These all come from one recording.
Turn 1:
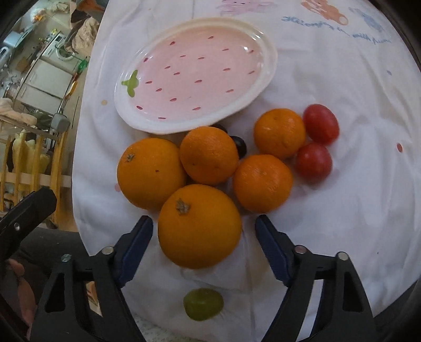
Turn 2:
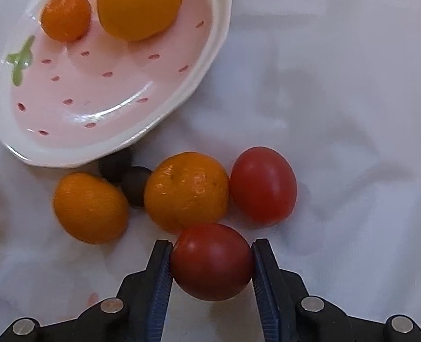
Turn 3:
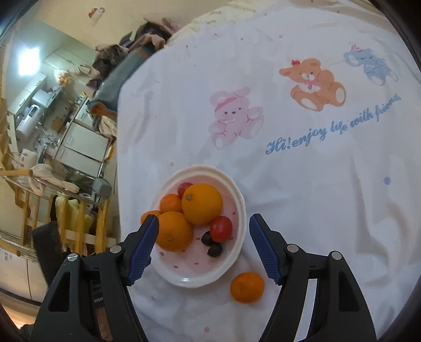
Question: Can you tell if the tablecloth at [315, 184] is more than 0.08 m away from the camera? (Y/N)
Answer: Y

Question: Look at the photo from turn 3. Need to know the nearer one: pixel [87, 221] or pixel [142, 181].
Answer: pixel [142, 181]

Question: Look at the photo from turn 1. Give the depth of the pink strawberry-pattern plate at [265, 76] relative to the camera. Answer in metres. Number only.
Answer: 0.122

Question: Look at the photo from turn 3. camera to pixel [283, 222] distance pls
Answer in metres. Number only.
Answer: 0.177

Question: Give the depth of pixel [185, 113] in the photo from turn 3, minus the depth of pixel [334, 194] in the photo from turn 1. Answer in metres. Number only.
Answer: 0.271

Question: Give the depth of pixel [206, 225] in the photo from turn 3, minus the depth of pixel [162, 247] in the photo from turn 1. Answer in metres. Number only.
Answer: 0.140

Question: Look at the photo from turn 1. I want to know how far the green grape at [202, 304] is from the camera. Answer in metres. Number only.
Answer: 0.099

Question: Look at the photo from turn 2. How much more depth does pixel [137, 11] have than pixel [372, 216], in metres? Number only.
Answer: 0.036

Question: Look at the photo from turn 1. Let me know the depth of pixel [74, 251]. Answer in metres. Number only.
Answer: 0.218

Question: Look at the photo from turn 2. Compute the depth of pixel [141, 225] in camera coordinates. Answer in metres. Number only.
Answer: 0.166

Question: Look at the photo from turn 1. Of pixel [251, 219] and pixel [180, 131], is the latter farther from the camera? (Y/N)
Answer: Y

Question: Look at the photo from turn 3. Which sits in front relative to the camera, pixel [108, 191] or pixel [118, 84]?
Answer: pixel [118, 84]

